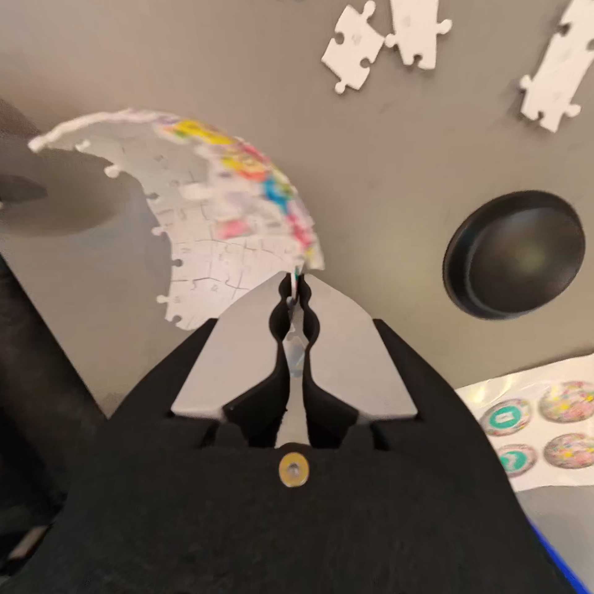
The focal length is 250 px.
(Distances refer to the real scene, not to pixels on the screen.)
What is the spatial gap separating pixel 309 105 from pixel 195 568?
0.646 feet

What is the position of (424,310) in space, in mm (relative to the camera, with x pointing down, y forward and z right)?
(10, 193, 99)

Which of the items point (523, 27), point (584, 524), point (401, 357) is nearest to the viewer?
point (401, 357)

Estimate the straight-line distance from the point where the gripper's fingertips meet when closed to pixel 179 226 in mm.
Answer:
85

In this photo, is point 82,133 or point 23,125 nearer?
point 82,133

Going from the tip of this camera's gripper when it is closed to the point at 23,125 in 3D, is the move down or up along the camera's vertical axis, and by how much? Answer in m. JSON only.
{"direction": "up", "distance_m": 0.100}

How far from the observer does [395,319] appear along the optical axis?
19.7 centimetres

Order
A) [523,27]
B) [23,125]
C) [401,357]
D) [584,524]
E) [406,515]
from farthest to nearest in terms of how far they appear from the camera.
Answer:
[584,524] → [23,125] → [523,27] → [401,357] → [406,515]

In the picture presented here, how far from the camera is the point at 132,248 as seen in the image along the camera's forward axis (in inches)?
7.27

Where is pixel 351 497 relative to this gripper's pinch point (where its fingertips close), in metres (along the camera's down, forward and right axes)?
(0.047, -0.097, 0.011)

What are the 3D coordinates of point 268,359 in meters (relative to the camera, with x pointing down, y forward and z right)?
(0.019, 0.078, -0.009)

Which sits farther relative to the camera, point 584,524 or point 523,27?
point 584,524

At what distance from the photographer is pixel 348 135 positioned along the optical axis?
157mm

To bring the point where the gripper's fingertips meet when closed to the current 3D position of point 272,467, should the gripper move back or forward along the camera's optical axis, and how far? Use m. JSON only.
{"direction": "back", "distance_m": 0.094}

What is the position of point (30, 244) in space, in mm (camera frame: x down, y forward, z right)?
(-39, 186, -198)

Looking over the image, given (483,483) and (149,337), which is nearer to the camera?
(483,483)

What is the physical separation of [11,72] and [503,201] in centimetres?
31.7

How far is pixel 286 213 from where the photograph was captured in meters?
0.10

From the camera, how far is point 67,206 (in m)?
0.18

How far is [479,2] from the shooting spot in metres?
0.13

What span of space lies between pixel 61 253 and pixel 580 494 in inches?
20.63

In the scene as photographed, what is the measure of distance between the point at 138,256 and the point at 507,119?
260 millimetres

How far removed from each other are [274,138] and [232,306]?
0.12 meters

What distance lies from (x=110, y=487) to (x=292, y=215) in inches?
3.77

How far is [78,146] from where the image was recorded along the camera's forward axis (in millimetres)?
97

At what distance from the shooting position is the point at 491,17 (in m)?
0.14

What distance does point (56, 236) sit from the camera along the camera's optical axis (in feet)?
0.60
